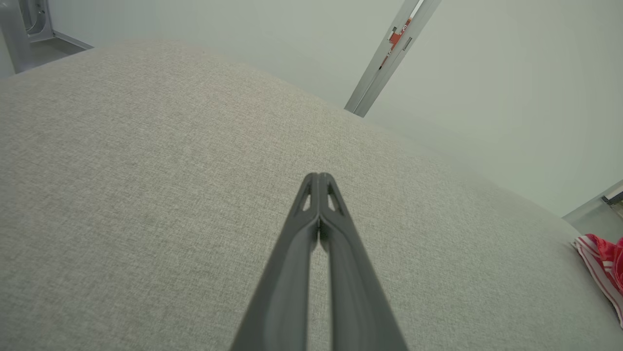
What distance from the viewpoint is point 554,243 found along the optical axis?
1.309ft

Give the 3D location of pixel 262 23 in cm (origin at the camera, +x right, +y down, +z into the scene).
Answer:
(-13.2, -39.3, 64.3)

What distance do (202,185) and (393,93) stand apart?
2.167 ft

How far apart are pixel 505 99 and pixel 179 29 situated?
973 mm

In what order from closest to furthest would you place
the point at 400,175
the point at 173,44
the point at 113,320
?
the point at 113,320 → the point at 400,175 → the point at 173,44

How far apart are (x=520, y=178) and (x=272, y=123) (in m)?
0.958

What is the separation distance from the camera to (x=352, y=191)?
26.6 cm

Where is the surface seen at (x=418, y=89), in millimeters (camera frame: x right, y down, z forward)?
(315, -229, 694)

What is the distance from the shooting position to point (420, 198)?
0.311m

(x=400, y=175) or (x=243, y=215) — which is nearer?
(x=243, y=215)

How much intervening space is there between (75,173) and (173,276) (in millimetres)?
107

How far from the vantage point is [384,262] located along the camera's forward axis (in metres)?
0.217

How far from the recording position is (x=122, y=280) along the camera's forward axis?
0.450ft

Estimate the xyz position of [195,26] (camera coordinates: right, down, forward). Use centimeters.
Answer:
(-33.0, -40.3, 66.8)

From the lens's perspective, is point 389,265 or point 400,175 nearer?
point 389,265

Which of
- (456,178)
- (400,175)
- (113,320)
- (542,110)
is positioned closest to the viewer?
(113,320)

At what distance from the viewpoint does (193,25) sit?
667 mm

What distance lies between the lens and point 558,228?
0.483 metres

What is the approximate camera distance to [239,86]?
33.7cm

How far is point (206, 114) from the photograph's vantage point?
0.858ft

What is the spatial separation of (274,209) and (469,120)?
0.757m

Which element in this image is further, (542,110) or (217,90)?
(542,110)

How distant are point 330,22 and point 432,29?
0.862 ft
